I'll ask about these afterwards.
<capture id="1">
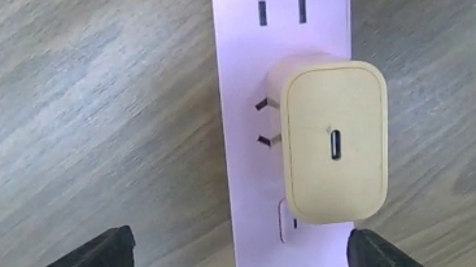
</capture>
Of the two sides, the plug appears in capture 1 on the right.
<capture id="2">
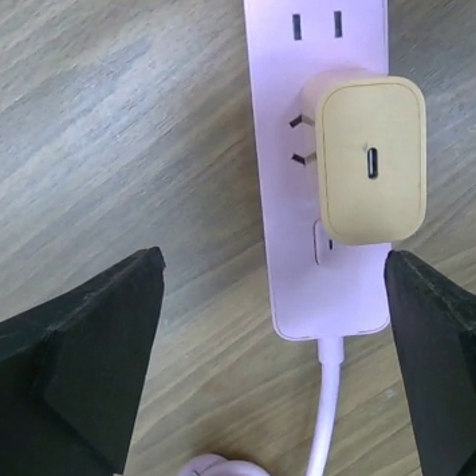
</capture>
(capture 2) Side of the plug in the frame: right.
